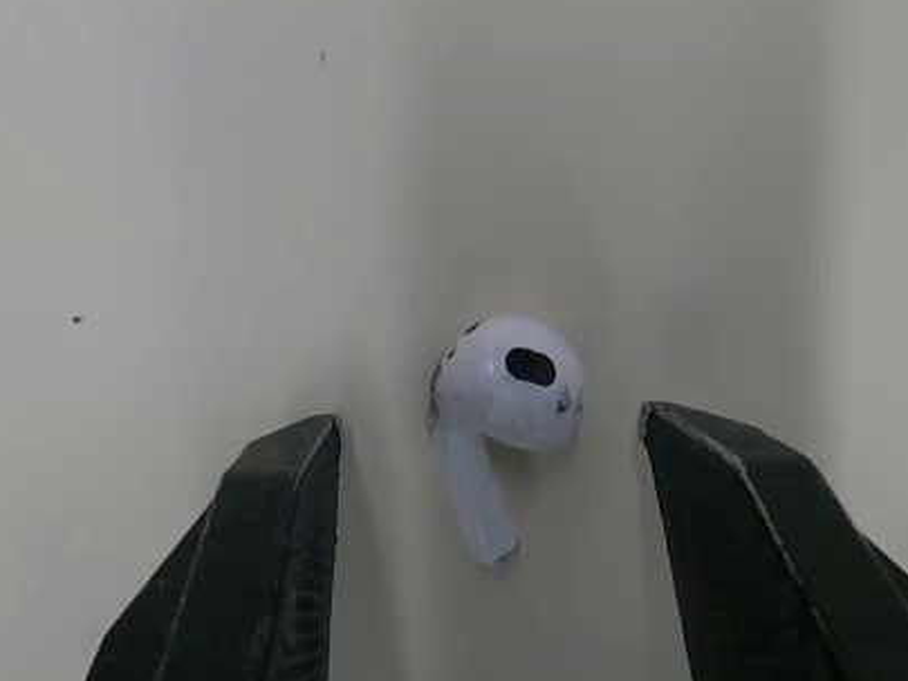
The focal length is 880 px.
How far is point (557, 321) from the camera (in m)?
0.102
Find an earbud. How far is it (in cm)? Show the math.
Position in the image: (507, 381)
Edge pixels: (453, 500), (546, 326)
Apparent span = √((546 - 453)² + (500 - 326)²) = 197 px
True span ≈ 2.3 cm
Distance from the camera = focal length × true span / apparent span = 880 × 2.3 / 197 = 10.3 cm
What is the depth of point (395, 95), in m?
0.100
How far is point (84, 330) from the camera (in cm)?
10.1
